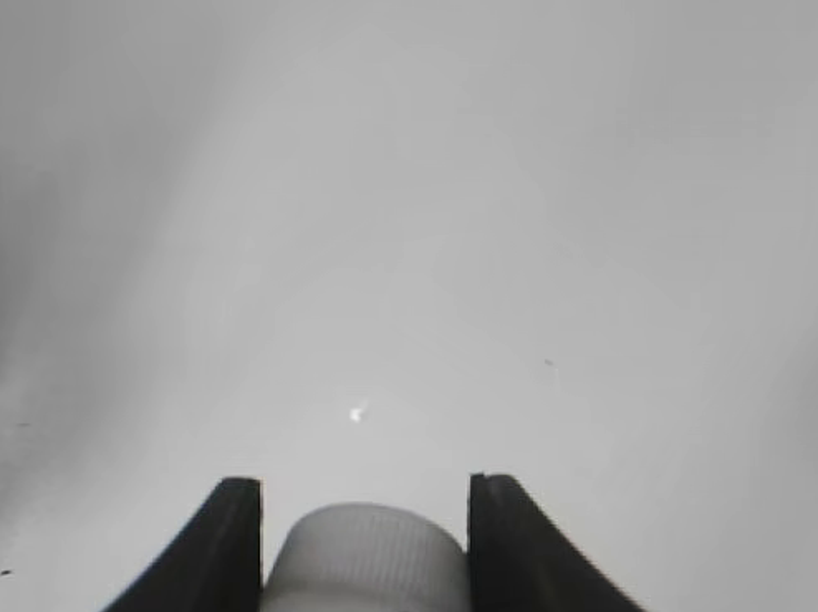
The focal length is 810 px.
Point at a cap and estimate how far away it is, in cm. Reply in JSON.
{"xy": [368, 604], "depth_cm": 10.2}
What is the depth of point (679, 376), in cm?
25.3
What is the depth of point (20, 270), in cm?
28.3
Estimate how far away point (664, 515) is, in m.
0.258
